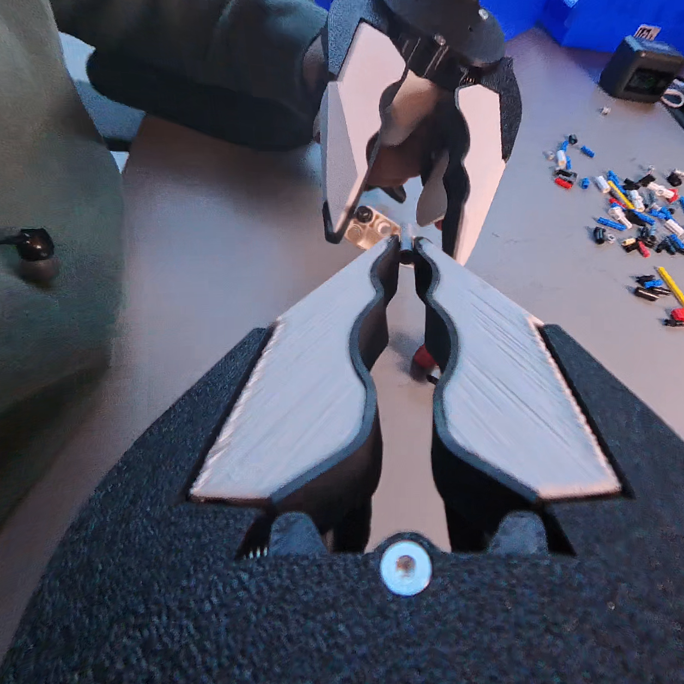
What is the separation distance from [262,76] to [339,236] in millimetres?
204

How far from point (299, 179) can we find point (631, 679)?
1.073 feet

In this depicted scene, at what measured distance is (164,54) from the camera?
0.312 m

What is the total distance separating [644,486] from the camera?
6.2cm

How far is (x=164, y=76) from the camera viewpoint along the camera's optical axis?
33.3 cm

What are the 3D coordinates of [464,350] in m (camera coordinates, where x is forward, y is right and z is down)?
(0.088, 0.026, 0.001)

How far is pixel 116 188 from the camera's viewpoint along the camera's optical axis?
27.5 centimetres

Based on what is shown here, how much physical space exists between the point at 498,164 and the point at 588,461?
153 millimetres

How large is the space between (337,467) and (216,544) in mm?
18

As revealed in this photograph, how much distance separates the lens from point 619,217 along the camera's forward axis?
343 millimetres

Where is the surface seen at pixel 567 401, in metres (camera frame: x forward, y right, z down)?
(0.075, 0.040, 0.010)

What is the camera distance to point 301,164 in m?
0.332

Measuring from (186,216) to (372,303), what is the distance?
23.1cm

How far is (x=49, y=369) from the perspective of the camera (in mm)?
205

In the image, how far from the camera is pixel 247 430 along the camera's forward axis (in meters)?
0.079

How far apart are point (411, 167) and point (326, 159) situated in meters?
0.098

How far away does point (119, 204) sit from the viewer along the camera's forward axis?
27.1 cm

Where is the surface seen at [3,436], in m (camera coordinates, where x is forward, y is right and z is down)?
(0.198, -0.127, 0.033)
